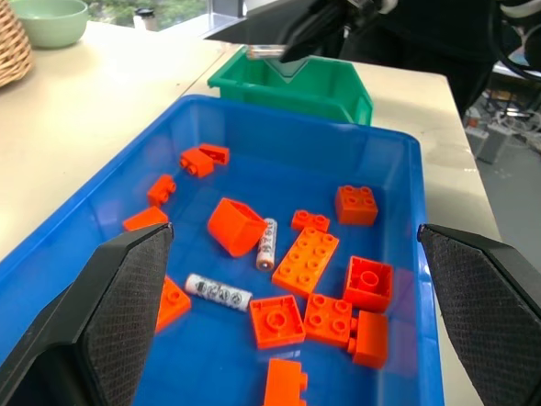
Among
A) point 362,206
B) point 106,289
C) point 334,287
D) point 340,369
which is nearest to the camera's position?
point 106,289

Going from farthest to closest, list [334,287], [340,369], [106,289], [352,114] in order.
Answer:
1. [352,114]
2. [334,287]
3. [340,369]
4. [106,289]

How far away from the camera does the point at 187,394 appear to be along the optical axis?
20.2 centimetres

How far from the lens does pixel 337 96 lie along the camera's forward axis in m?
0.451

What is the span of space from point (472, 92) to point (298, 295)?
77.7 centimetres

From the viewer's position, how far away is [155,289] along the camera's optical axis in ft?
0.283

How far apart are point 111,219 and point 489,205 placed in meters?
0.351

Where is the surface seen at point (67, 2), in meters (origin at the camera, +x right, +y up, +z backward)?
(-0.367, 0.364, -0.640)

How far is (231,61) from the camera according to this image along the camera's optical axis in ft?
1.310

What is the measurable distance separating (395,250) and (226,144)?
0.664 feet

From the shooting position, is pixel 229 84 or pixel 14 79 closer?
pixel 229 84

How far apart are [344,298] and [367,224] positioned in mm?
89

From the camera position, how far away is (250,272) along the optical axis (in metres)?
0.269

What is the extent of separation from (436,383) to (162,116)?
0.288m

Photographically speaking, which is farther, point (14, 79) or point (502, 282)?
point (14, 79)

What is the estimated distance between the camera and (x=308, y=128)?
1.134 feet

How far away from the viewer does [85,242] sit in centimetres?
24.2

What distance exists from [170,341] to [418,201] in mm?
193

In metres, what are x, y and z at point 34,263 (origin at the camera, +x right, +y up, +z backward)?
(-0.136, -0.035, -0.202)

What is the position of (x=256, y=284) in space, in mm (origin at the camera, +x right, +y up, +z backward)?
(-10, -59, -262)

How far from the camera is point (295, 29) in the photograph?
344 mm

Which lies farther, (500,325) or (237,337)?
(237,337)

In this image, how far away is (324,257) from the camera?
10.72 inches
